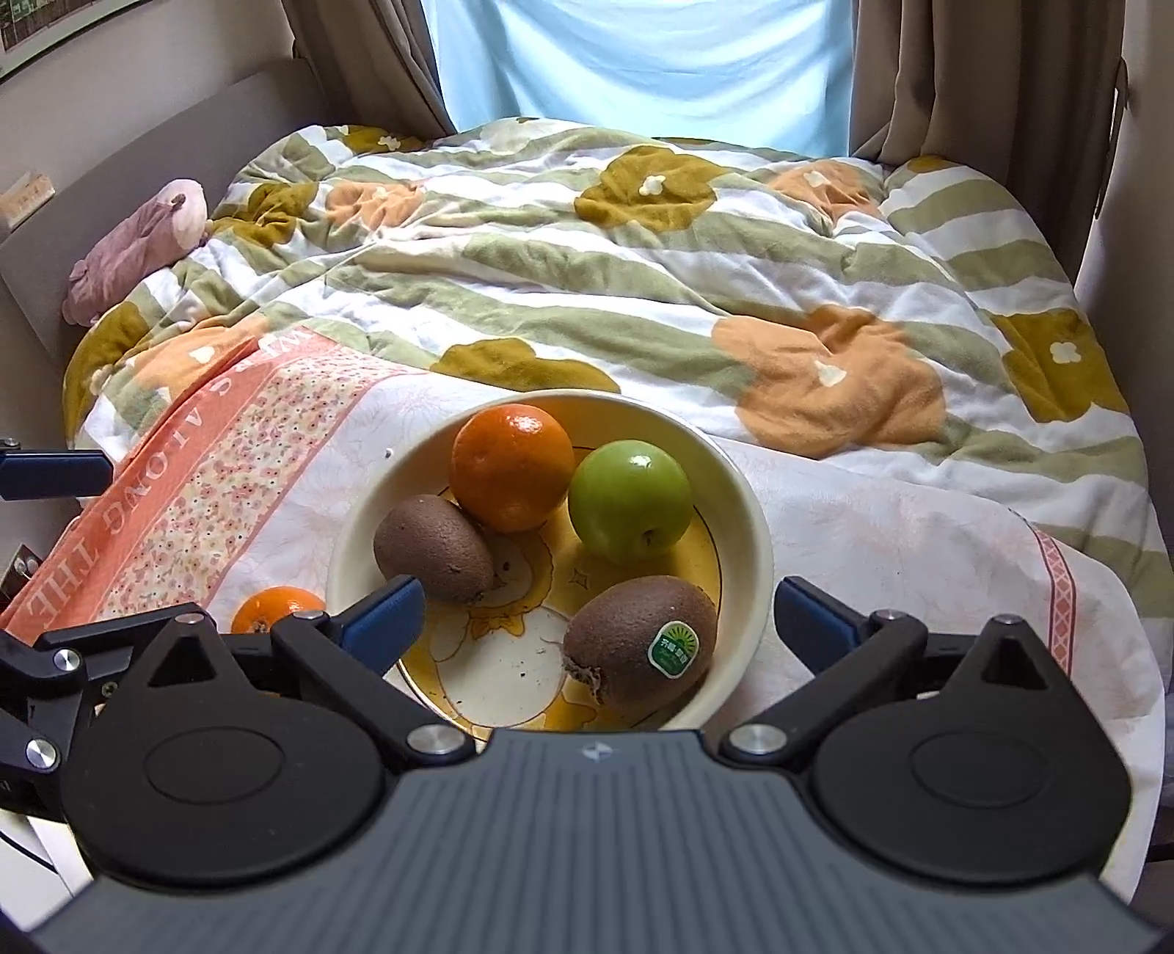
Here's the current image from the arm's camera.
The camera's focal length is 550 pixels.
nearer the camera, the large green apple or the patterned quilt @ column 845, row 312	The large green apple.
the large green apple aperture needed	54 millimeters.
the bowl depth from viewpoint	229 millimeters.
